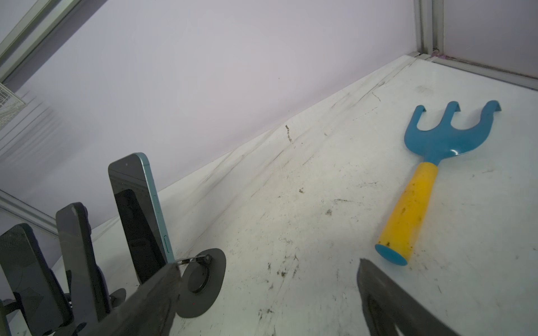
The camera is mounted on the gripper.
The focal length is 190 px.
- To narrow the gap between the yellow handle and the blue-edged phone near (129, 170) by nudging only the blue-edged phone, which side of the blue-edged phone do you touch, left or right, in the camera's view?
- Left.
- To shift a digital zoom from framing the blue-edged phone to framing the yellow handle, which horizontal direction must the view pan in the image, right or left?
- Right.
